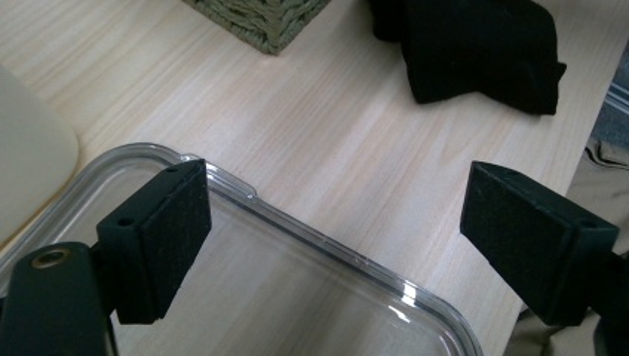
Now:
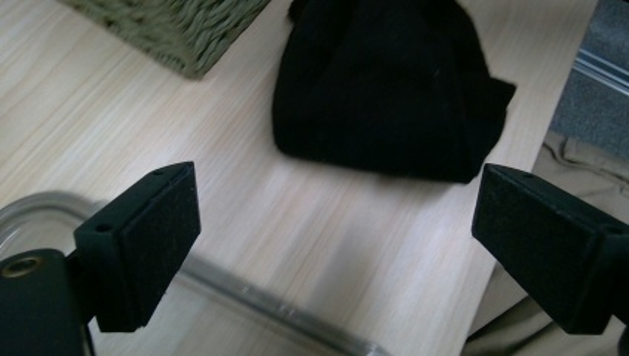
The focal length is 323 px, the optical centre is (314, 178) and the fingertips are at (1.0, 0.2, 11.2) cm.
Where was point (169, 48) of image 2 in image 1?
[258, 22]
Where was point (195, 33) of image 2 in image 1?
[284, 9]
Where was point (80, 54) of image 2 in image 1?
[167, 26]
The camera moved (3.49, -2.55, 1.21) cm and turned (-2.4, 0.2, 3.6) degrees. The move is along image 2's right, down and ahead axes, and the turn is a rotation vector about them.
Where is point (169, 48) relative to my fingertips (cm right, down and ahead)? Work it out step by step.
Match in image 1: (258, 22)
Lens distortion: small
Corrected for the turn = (258, 22) rotated by (2.4, -0.2, -3.6) degrees = (245, 9)
Disparity in x = 245 − 169 = 76 px
Pixels from centre = 245 − 314 = -69 px
Depth = (focal length × move right − pixels from centre × move ahead) ÷ disparity = (323 × 3.49 − (-69) × 1.21) ÷ 76 = (1127.27 − (-83.49)) ÷ 76 = 1210.76 ÷ 76 = 15.9 cm
Right of the camera = (x − centre x) × depth ÷ focal length = (169 − 314) × 15.9 ÷ 323 = -7.1 cm
Down from the camera = (y − centre y) × depth ÷ focal length = (48 − 178) × 15.9 ÷ 323 = -6.4 cm
Offset = (right, down, depth) − fingertips = (-7.1, -6.4, 15.9) − (1.0, 0.2, 11.2) = (-8.1, -6.6, 4.7) cm
Between the fingers? no
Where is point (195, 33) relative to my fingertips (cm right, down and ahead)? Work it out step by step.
Match in image 1: (284, 9)
Lens distortion: small
Corrected for the turn = (284, 9) rotated by (2.4, -0.2, -3.6) degrees = (271, -6)
Disparity in x = 271 − 195 = 76 px
Pixels from centre = 271 − 314 = -43 px
Depth = (focal length × move right − pixels from centre × move ahead) ÷ disparity = (323 × 3.49 − (-43) × 1.21) ÷ 76 = (1127.27 − (-52.03)) ÷ 76 = 1179.3 ÷ 76 = 15.5 cm
Right of the camera = (x − centre x) × depth ÷ focal length = (195 − 314) × 15.5 ÷ 323 = -5.7 cm
Down from the camera = (y − centre y) × depth ÷ focal length = (33 − 178) × 15.5 ÷ 323 = -7.0 cm
Offset = (right, down, depth) − fingertips = (-5.7, -7.0, 15.5) − (1.0, 0.2, 11.2) = (-6.7, -7.2, 4.3) cm
Between the fingers? no
